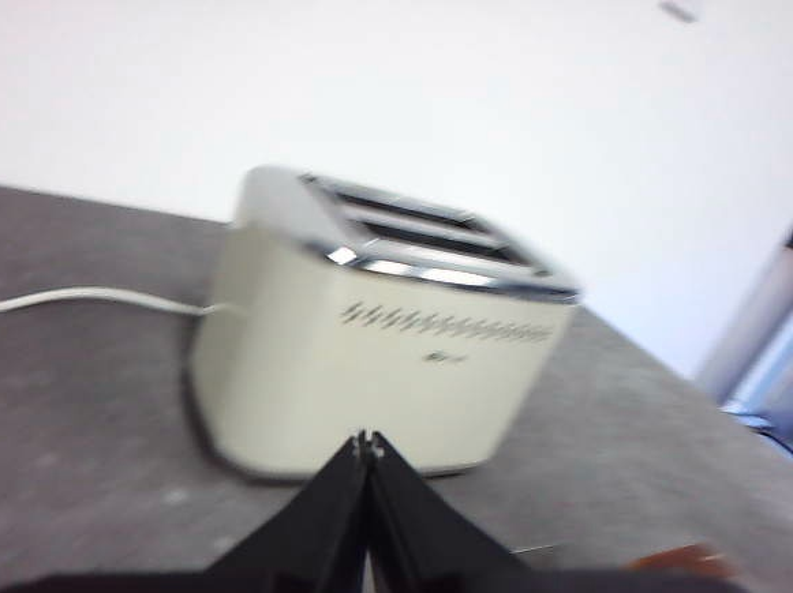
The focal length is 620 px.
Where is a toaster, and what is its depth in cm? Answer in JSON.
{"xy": [384, 348], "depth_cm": 37.8}
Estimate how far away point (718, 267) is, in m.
1.412
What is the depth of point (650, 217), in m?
1.200
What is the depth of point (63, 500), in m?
0.355
